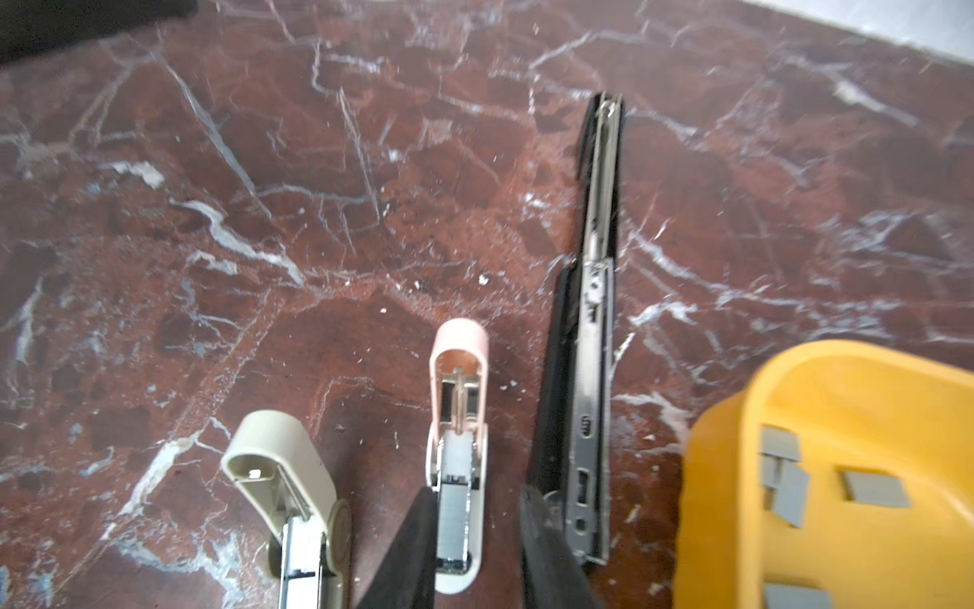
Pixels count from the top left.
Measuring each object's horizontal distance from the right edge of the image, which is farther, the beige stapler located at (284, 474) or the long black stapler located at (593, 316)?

the beige stapler

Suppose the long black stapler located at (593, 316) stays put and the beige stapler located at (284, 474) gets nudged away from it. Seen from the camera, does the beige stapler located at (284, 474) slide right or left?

left

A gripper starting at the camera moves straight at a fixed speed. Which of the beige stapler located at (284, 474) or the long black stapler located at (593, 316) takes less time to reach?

the beige stapler

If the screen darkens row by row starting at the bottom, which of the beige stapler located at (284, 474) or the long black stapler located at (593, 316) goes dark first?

the beige stapler

